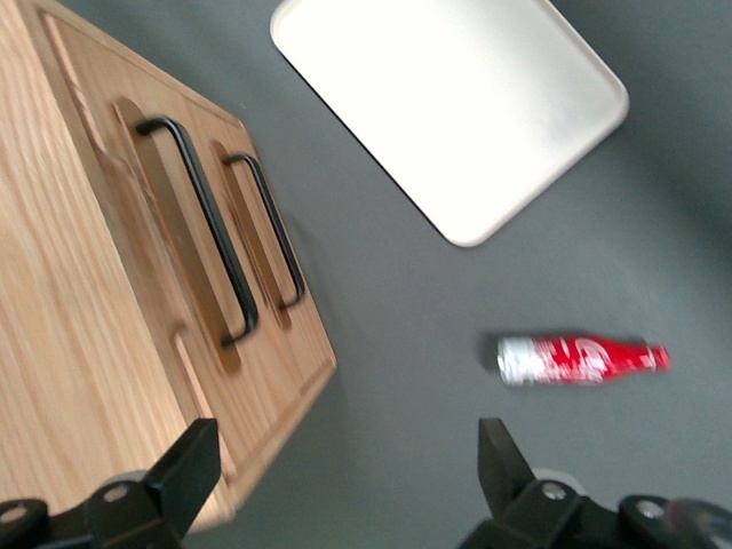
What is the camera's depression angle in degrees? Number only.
80
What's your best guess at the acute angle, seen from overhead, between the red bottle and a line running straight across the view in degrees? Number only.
3
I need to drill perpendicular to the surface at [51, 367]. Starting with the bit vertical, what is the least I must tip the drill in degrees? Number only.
2
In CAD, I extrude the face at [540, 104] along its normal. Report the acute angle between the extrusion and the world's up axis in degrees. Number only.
0
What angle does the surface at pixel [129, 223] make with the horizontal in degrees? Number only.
86
